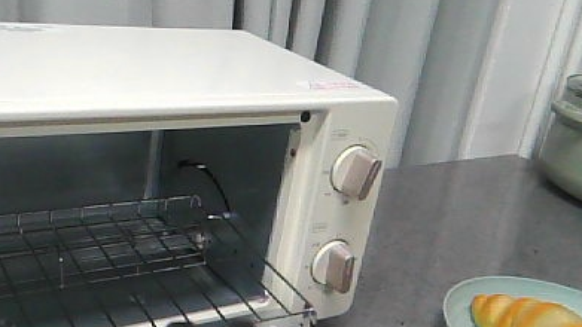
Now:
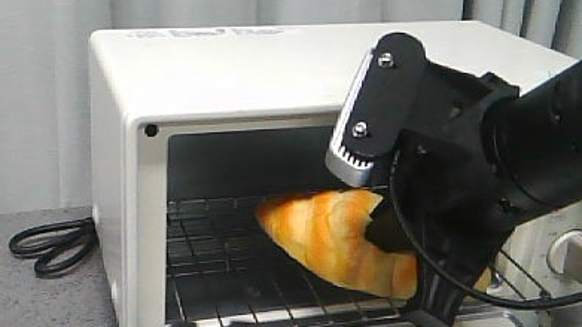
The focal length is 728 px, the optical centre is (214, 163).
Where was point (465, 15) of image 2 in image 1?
[235, 26]
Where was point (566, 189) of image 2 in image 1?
moved
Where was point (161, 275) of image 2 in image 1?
out of view
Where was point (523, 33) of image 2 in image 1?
[289, 47]
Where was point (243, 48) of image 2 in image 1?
out of view
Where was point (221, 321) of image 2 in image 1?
out of view
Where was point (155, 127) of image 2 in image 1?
out of view
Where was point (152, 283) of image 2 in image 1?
out of view
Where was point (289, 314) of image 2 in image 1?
out of view
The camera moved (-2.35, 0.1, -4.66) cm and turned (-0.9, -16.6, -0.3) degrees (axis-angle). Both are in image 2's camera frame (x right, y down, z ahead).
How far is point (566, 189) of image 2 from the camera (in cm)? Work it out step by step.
In image 1: it moved, so can't triangulate
Depth ≈ 32.0 cm
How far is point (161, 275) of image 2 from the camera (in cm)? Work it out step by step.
In image 1: out of view, so can't triangulate
Depth ≈ 46.5 cm
